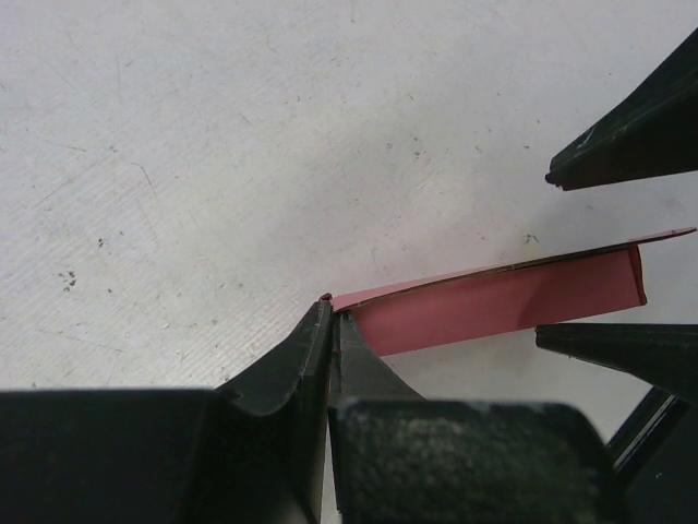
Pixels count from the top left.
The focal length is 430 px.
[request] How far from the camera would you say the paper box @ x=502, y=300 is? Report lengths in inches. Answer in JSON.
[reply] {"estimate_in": 6.2}
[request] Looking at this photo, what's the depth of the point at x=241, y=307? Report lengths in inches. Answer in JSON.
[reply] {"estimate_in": 9.3}
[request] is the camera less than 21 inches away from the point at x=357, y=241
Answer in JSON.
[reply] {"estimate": true}
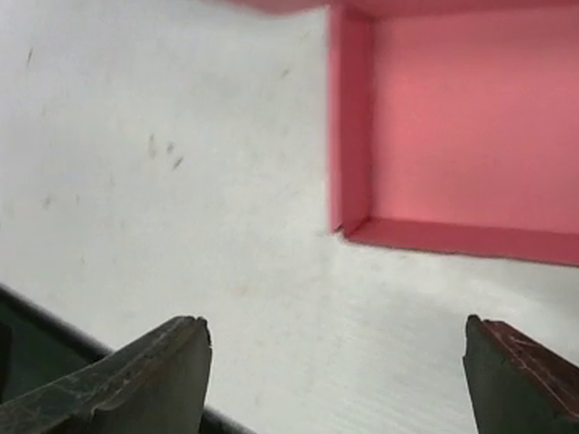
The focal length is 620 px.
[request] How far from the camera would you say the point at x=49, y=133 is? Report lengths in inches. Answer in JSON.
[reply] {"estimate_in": 13.4}
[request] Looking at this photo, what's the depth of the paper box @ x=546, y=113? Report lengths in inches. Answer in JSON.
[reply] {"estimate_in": 7.8}
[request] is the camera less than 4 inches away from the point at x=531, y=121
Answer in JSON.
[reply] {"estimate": false}
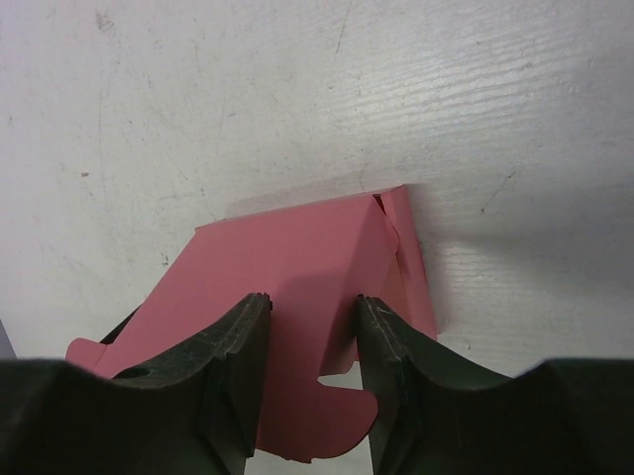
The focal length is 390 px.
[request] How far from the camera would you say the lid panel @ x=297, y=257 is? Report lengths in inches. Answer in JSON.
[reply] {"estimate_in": 6.4}
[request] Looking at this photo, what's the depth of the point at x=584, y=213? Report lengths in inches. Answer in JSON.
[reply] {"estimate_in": 5.8}
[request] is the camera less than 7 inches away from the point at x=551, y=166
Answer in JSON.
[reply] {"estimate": true}
